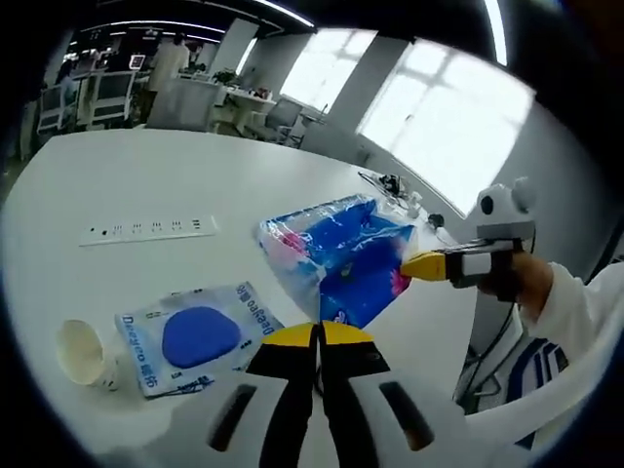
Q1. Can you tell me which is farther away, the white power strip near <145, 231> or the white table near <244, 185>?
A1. white table

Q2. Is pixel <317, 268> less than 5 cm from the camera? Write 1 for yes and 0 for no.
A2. 0

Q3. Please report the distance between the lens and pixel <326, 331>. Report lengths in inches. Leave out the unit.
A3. 3.9

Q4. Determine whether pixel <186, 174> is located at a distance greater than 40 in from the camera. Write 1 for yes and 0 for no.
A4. 0

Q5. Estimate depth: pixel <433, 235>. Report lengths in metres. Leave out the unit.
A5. 1.076

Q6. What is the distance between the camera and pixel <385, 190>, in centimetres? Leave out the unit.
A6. 128.5

